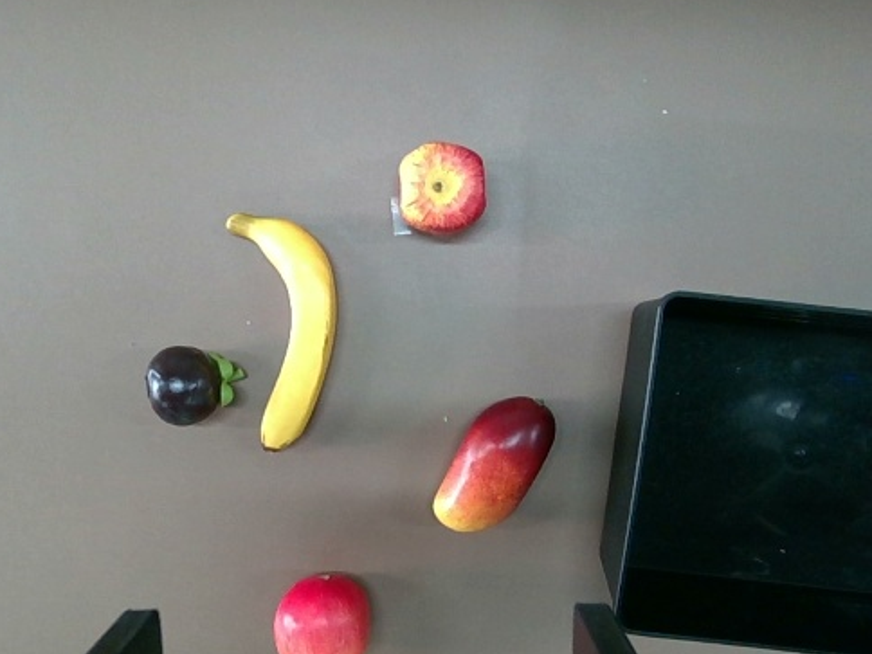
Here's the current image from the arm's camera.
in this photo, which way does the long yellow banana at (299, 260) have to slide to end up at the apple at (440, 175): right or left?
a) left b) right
b)
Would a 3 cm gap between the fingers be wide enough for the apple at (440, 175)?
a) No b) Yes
a)
